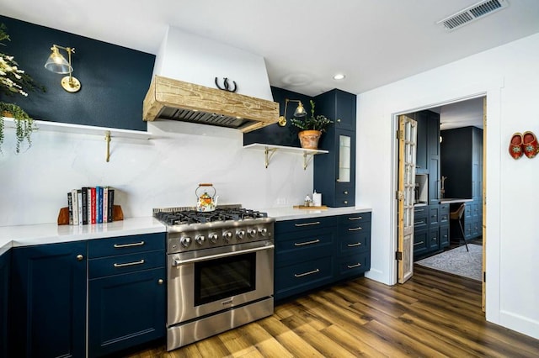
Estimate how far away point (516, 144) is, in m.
2.27
